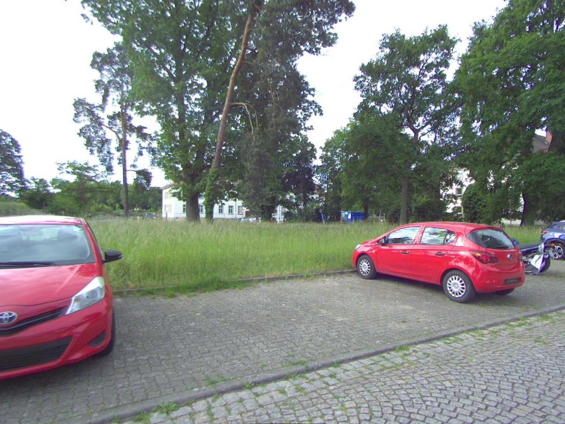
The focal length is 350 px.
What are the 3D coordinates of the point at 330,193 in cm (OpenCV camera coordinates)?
(767, -284, 5567)

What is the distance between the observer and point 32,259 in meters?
3.70

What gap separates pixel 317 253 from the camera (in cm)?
977

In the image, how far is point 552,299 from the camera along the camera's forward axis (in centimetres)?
664

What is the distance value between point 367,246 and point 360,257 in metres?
0.38

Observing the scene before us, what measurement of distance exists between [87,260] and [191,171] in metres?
27.9

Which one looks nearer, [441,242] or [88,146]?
[441,242]

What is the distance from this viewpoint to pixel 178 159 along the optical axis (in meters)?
29.5

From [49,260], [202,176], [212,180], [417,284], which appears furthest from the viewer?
[202,176]

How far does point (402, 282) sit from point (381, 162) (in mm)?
25422

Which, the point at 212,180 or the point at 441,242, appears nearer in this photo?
the point at 441,242

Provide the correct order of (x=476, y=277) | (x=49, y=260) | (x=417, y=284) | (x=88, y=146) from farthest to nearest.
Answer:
(x=88, y=146) → (x=417, y=284) → (x=476, y=277) → (x=49, y=260)

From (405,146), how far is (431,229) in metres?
21.4

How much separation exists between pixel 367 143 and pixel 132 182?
27.3 metres

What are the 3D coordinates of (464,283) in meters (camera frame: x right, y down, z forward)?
(3.44, 1.30, 6.50)

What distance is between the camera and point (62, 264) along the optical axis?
370 centimetres

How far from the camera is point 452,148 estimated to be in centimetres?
2807

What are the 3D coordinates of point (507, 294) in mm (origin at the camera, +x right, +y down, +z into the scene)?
(4605, 1624, 7058)

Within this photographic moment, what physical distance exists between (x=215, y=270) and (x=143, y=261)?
1.56 metres

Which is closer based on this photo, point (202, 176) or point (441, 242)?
point (441, 242)

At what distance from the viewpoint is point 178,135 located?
94.4ft

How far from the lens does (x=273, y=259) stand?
921cm

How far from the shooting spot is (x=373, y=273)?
9150 millimetres
